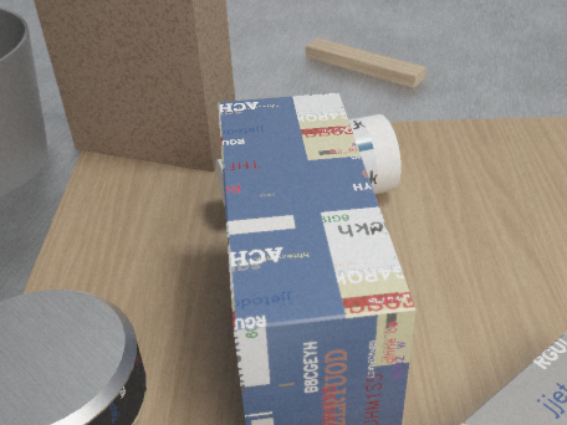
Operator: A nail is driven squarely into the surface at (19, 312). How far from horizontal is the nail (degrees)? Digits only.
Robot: 90
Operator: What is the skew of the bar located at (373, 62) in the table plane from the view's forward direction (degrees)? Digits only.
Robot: 52
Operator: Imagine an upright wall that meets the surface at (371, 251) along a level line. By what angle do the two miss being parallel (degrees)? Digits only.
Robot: 90
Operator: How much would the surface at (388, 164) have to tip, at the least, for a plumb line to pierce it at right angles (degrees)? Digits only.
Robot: 72
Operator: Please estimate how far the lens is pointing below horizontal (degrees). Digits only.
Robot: 38
